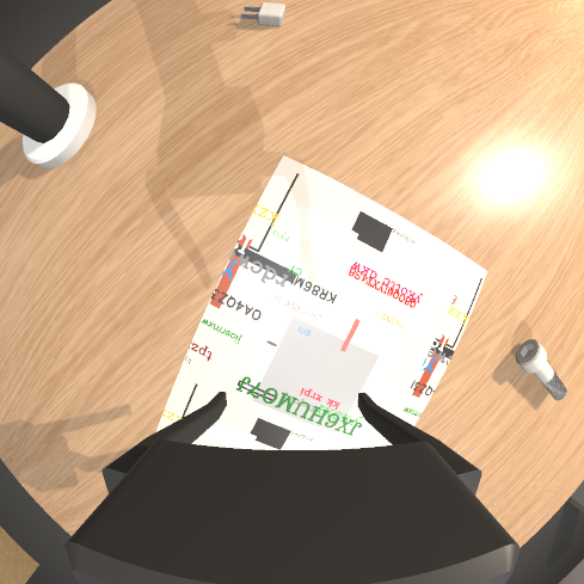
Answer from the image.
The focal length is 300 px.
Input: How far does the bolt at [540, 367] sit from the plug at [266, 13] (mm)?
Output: 431 millimetres
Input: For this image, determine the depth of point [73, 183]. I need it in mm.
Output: 215 millimetres
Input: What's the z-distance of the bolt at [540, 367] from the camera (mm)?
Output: 216 millimetres
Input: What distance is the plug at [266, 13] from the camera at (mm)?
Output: 196 millimetres
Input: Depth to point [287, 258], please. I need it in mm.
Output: 228 millimetres
